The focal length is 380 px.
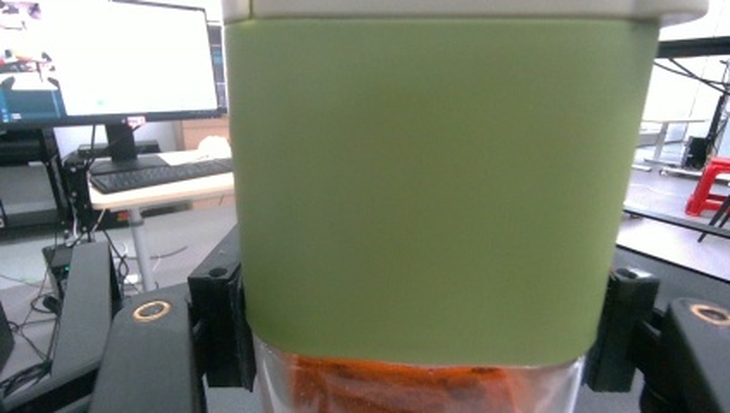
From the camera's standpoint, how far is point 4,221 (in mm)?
2218

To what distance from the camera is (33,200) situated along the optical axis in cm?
233.0

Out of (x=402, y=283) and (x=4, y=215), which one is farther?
(x=4, y=215)

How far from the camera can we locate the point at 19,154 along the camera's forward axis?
208.4 centimetres

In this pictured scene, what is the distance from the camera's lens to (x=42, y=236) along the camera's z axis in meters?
2.318

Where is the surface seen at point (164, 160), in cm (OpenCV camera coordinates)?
(-69.5, -16.0, 128.7)

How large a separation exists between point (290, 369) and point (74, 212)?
2.815m

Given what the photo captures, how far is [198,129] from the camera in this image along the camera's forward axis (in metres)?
2.200

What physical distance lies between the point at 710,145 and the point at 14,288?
5778 mm

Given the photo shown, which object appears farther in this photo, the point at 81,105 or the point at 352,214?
the point at 81,105

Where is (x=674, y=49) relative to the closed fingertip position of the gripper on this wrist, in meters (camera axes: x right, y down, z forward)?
(0.744, -0.393, 0.792)

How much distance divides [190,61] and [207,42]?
9.3 cm

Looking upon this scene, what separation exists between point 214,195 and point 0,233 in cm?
211.5

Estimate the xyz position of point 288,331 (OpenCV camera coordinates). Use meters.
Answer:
(-0.013, 0.021, 0.065)

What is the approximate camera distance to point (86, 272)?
0.531 feet

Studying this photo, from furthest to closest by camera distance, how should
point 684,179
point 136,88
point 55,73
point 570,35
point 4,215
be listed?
point 684,179 > point 4,215 > point 136,88 > point 55,73 > point 570,35

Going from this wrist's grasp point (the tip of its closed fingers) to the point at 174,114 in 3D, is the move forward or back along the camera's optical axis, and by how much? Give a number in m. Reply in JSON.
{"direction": "forward", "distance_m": 1.145}

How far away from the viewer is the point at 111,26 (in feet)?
3.625

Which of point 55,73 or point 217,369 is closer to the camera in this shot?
point 217,369

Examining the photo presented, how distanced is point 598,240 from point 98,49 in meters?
1.407

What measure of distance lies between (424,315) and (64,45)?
1.393m

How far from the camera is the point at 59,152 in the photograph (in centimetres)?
231.8

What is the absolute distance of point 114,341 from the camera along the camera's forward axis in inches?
2.37

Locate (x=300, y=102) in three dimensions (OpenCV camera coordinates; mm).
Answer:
(-9, -15, 52)

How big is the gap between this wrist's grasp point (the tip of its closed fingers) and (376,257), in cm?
5.6

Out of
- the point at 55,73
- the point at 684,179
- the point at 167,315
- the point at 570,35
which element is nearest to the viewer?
the point at 570,35

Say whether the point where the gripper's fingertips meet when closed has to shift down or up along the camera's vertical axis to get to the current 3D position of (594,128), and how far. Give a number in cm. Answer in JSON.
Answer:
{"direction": "up", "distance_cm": 1.8}
